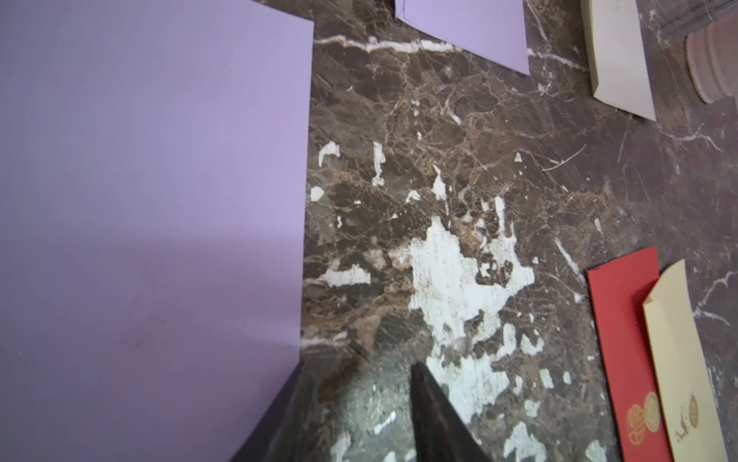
> In a camera frame with z pointing forward, is the z-offset from the lilac envelope located at (155, 98) to the gold seal located at (652, 411) negative or positive?
Positive
> If the camera faces along -z, as in OpenGL, which would have the smaller z coordinate, the gold seal located at (652, 411) or the lilac envelope located at (155, 98)?
The gold seal
> In this photo, which way should my eyes move to go from the gold seal located at (652, 411) to the lilac envelope located at (155, 98), right or left?
Left
> Starting your eye at the gold seal located at (652, 411) in the image and moving it to the lilac envelope located at (155, 98), does your gaze move right or left?
Left
